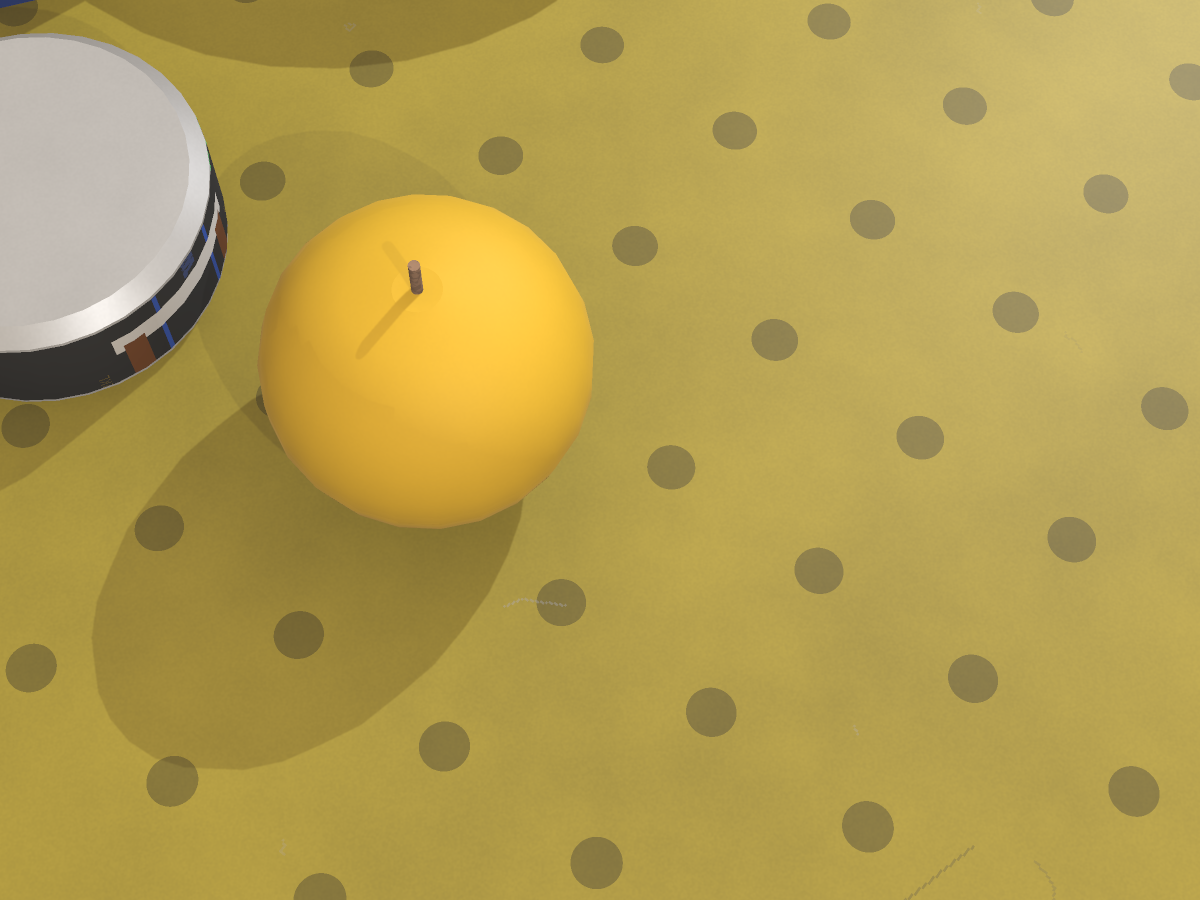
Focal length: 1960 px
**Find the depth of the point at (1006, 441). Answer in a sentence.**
The point at (1006, 441) lies at roughly 0.466m from the camera.

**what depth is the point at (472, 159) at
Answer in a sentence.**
The point at (472, 159) sits 0.494m from the camera.

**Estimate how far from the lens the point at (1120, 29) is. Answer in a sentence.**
Measured from the camera, the point at (1120, 29) is 0.514m away.

